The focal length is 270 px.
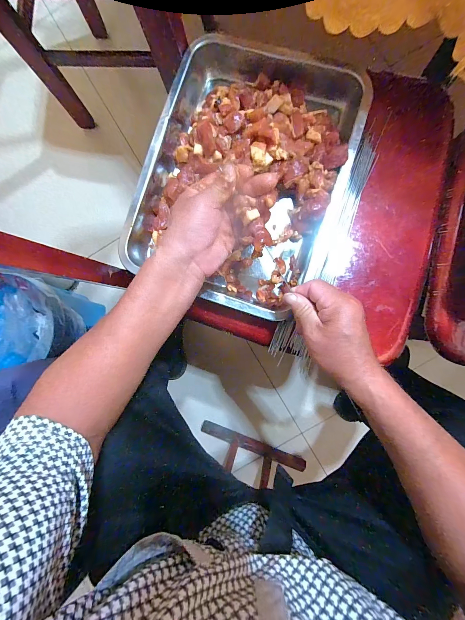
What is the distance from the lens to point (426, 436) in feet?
0.811

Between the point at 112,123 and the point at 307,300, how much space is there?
99.9 centimetres

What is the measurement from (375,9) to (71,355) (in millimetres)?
522

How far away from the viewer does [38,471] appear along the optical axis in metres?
0.205

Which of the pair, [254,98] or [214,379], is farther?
[214,379]

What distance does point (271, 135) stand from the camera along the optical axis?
1.085 ft

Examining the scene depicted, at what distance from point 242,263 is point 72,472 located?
0.295 metres

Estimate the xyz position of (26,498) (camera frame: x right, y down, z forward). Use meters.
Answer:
(-0.141, 0.129, 0.182)

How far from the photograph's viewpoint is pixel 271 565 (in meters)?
0.234

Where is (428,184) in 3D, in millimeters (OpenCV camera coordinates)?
(274, -175, 370)

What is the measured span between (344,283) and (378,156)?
187 millimetres

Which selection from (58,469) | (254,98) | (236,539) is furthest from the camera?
(254,98)

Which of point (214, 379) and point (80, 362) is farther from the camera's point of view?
point (214, 379)

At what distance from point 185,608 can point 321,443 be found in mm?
679

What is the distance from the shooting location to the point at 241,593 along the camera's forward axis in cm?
20.4

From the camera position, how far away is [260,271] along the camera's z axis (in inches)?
14.79

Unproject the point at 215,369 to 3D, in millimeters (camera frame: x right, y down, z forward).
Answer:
(-52, 182, 810)

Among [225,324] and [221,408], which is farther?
[221,408]

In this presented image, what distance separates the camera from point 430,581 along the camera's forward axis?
0.313 metres

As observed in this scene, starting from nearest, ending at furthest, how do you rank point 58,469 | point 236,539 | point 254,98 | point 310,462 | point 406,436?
point 58,469
point 406,436
point 236,539
point 254,98
point 310,462

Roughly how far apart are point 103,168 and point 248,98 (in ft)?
2.527

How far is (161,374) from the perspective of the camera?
0.398m

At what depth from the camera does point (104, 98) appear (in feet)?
2.960
